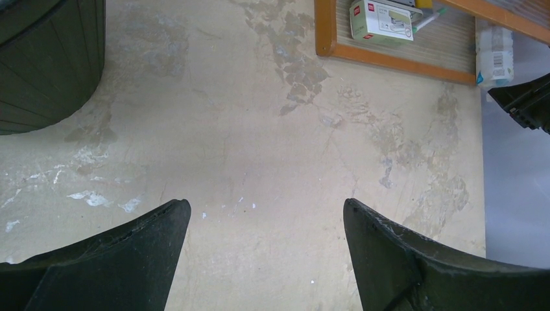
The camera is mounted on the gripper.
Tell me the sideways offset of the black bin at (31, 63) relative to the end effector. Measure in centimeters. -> left: 10.6 centimeters
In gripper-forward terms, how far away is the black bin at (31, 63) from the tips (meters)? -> 0.036 meters
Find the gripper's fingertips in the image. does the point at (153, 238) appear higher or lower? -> lower
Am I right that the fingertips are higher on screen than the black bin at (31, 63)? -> no
